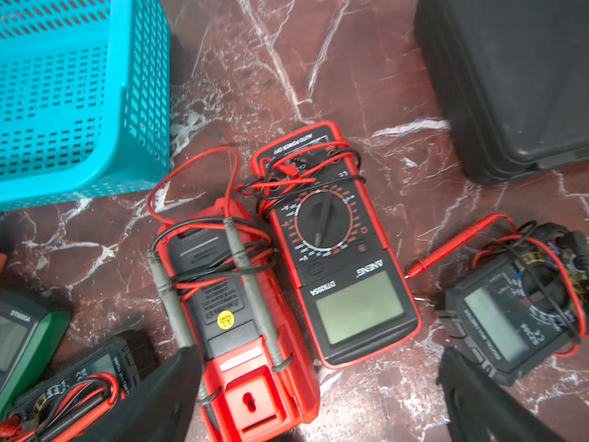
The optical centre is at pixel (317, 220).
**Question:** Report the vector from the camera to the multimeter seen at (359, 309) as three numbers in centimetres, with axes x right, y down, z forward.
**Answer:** 3.5, 6.7, 19.5

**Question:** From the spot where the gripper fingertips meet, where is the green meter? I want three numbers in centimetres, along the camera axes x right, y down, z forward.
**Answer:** -25.7, 4.8, 12.4

